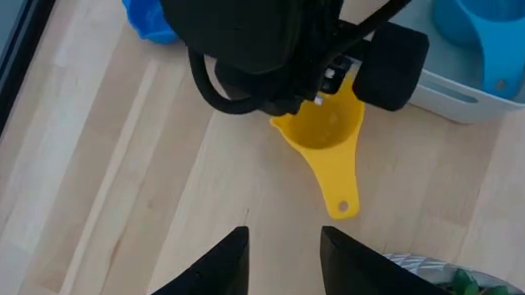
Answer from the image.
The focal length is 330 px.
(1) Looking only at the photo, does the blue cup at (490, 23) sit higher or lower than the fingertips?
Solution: In the photo, the blue cup at (490, 23) appears higher than the fingertips.
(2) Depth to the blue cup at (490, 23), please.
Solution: Looks like 27.5 centimeters.
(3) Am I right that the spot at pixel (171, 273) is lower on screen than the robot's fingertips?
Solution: Yes.
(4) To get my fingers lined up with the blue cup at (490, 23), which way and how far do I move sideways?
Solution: Roughly 19.2 centimeters right.
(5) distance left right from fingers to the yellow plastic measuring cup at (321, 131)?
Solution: Around 5.9 centimeters right.
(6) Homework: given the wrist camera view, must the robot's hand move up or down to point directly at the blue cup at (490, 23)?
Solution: Needs to go up.
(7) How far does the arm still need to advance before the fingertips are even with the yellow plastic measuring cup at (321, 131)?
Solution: 23.4 centimeters forward.
